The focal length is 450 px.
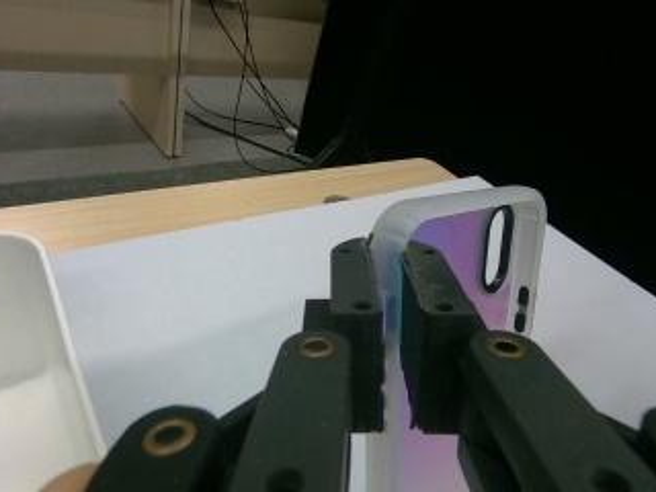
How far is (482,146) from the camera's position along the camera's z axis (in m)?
1.237

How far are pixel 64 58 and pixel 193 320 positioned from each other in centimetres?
141.4

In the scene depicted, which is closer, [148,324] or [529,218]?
[529,218]

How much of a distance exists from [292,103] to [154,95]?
0.543m

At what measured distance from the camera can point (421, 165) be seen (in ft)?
2.252

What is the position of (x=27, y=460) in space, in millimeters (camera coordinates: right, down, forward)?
(-150, 107, 227)

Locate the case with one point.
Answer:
(484, 247)

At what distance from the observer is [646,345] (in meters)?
0.423

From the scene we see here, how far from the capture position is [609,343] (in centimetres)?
41.3

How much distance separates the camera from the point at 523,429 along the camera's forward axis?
0.054m

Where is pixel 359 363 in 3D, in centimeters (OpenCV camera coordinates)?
(0.6, 2.2, 8.2)

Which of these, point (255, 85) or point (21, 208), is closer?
point (21, 208)

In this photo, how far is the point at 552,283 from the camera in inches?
18.45

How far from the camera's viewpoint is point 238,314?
33.6 centimetres

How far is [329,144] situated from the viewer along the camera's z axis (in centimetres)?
158.6

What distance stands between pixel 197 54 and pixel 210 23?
0.368 ft

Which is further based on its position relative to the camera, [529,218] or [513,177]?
[513,177]

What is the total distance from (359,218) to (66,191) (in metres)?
1.320
